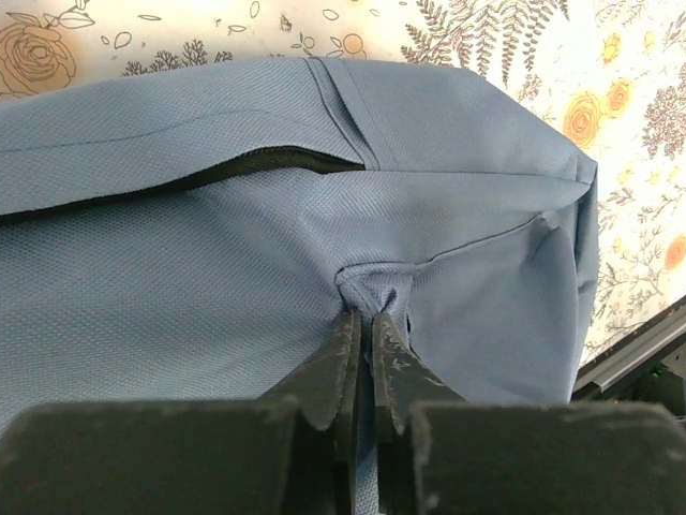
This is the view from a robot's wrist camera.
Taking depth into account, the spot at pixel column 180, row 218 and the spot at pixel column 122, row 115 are 0.034 m apart.
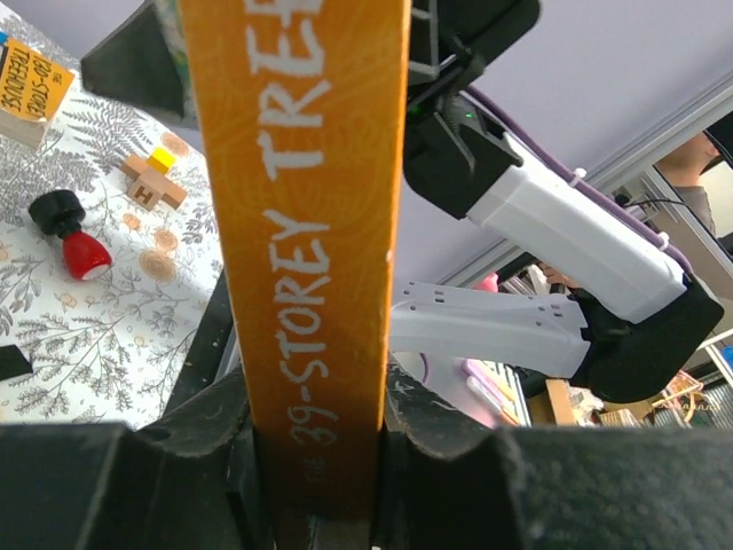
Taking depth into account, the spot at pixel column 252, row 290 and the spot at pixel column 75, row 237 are 0.414 m apart.
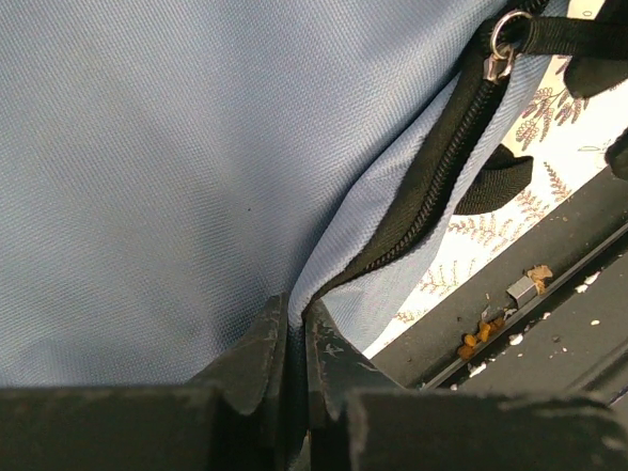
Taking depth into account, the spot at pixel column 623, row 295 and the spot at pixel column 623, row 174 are 0.150 m apart.
